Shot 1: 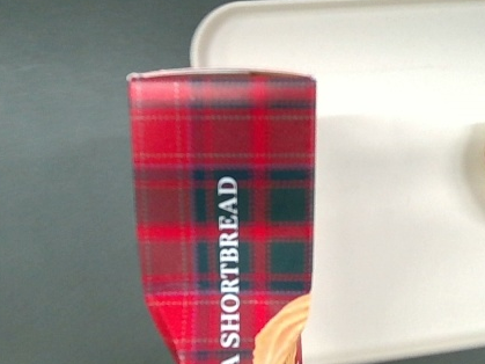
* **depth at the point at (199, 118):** 9.6 cm
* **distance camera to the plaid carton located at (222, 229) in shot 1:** 10.0 cm
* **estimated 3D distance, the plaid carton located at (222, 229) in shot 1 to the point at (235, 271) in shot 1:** 1.0 cm
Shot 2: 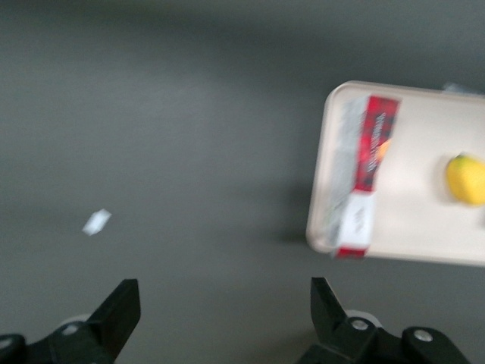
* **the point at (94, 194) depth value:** 46.9 cm
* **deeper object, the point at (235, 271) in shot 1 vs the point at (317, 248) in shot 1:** the point at (317, 248) in shot 1
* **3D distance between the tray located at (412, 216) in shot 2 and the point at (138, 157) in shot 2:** 45.7 cm
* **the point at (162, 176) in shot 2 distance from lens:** 46.6 cm
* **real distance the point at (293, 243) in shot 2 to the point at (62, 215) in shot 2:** 38.0 cm
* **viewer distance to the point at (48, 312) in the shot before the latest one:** 33.0 cm
